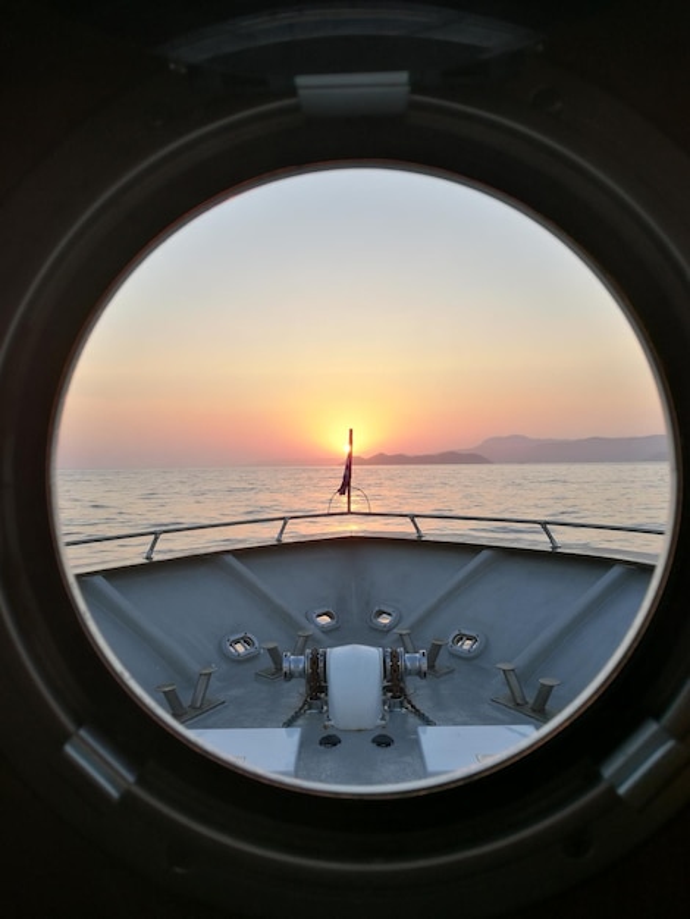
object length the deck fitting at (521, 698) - 0.50 m
